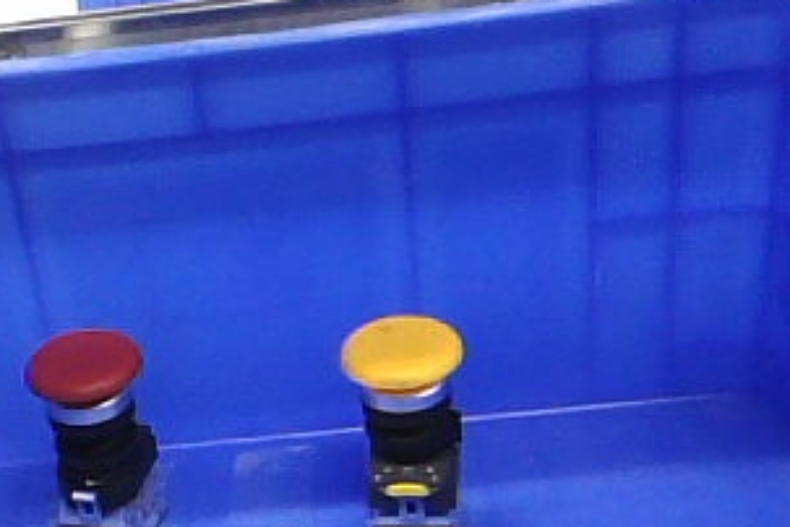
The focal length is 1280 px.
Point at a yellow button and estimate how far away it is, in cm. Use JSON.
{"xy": [400, 350], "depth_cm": 40.4}
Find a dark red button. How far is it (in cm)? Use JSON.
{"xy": [82, 369], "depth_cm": 42.0}
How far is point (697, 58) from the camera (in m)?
0.436
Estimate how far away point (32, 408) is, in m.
0.498
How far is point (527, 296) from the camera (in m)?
0.475
